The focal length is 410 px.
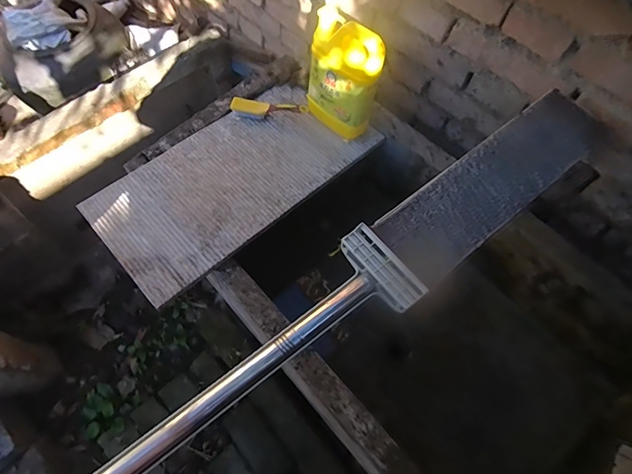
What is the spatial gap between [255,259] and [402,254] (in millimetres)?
590

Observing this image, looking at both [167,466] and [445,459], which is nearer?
[445,459]

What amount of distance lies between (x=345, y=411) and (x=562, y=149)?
0.505 meters

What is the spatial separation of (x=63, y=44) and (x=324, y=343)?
1231mm

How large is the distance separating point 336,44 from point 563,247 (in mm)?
539

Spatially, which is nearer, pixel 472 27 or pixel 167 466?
pixel 472 27

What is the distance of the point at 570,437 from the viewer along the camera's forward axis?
0.781m

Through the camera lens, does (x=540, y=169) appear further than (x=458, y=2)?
No

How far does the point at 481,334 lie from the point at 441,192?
0.448m

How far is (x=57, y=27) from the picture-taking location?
122.5 centimetres

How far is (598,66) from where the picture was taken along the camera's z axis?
0.673 m

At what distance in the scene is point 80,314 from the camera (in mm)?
1399

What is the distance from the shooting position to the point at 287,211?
2.586ft

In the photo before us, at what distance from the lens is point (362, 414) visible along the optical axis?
641 mm

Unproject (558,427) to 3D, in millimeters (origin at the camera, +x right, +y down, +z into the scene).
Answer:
(442, 351, 805)

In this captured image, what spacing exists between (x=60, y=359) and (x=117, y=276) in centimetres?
32.9

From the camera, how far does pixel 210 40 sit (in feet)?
4.072

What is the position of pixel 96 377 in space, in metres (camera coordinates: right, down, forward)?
(-0.748, 0.477, 1.323)

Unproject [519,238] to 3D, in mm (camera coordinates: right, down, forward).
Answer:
(385, 3, 825)

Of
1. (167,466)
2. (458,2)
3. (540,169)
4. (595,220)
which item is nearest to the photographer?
(540,169)

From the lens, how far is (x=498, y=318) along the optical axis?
906 mm

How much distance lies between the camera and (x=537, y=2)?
66.9cm

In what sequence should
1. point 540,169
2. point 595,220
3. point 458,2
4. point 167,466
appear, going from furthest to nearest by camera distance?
point 167,466 > point 595,220 > point 458,2 > point 540,169
